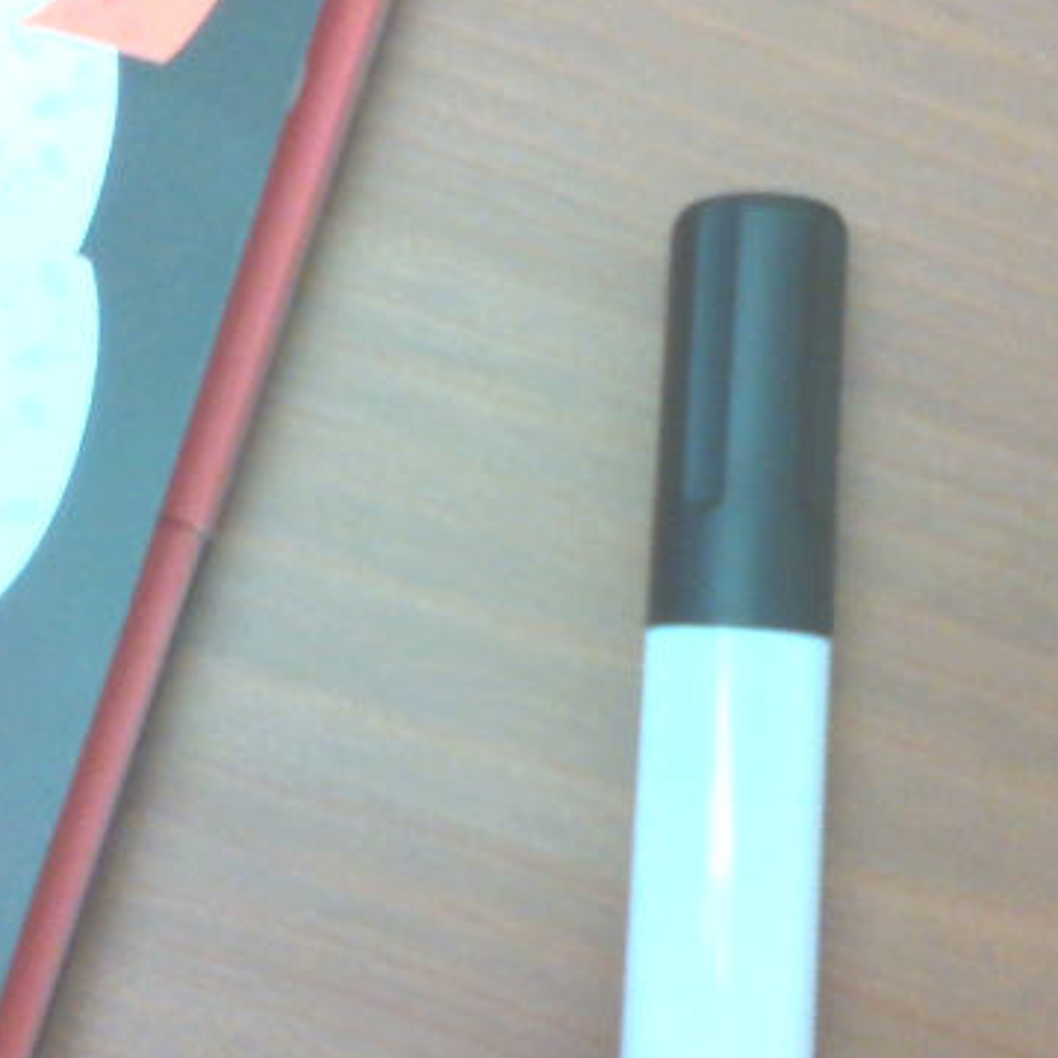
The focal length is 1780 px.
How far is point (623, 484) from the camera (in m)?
0.15
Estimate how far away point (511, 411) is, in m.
0.15
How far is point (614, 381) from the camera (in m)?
0.15
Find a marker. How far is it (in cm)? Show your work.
Pixel: (738, 646)
Endpoints: (645, 721), (827, 729)
Span in pixels = √((827 − 645)² + (729 − 721)²) = 182 px
Physical span ≈ 1.4 cm
Depth = focal length × physical span ÷ span in pixels = 1780 × 1.4 ÷ 182 = 13.7 cm
